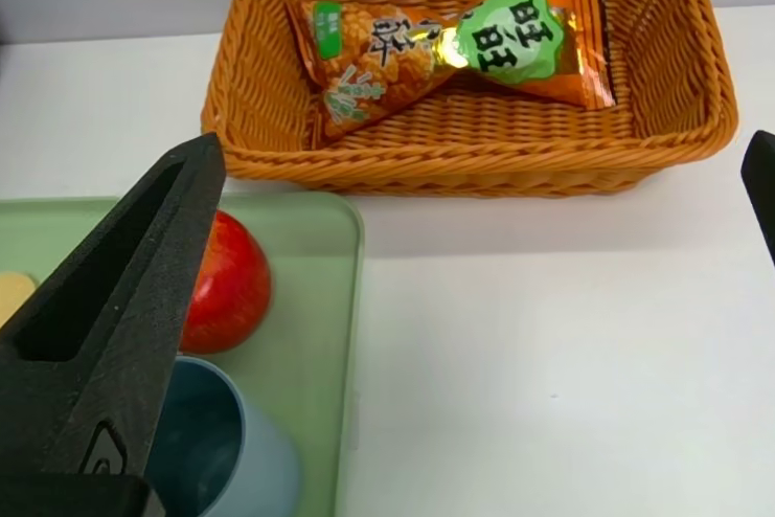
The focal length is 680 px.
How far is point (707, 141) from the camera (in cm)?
34.4
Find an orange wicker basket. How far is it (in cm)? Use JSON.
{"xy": [596, 149], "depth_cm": 34.9}
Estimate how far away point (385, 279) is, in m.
0.42
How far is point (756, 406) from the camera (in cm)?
35.4
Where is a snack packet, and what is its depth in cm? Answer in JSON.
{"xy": [382, 51], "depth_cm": 41.6}
